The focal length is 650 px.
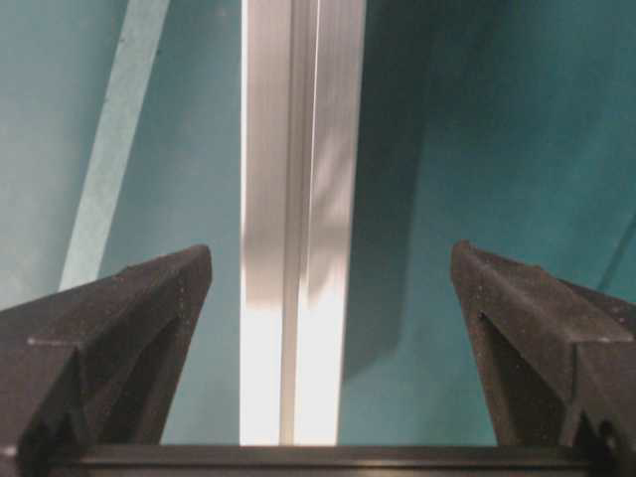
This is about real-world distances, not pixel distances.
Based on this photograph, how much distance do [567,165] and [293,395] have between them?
0.419ft

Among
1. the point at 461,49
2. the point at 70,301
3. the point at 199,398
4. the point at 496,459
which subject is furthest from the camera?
the point at 199,398

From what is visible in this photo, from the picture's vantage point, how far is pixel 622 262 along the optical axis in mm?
242

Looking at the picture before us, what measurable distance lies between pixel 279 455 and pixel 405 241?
0.538 feet

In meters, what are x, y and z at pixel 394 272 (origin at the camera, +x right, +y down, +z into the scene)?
(0.029, 0.009, 0.238)

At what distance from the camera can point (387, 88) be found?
21.6 cm

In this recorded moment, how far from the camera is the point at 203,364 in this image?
9.67 inches

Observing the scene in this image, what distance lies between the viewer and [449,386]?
25.6cm

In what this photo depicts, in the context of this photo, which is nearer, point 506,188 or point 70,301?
point 70,301

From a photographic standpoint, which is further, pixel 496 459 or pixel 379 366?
pixel 379 366

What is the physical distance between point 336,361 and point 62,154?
4.57 inches

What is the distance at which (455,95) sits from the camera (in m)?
0.218

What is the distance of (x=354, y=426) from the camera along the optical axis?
260 millimetres

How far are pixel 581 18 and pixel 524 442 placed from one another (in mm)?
150

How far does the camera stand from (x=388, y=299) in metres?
0.242

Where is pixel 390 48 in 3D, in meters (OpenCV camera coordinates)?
(0.025, -0.065, 0.211)

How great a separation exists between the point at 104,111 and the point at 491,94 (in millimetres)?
129

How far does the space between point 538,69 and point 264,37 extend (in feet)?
0.369

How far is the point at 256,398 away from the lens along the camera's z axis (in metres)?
0.175

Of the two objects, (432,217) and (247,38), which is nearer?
(247,38)

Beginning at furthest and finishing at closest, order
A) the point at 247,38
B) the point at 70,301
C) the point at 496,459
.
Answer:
the point at 247,38 > the point at 70,301 > the point at 496,459

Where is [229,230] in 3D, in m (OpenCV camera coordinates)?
(-0.030, -0.006, 0.228)

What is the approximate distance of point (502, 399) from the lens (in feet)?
0.433
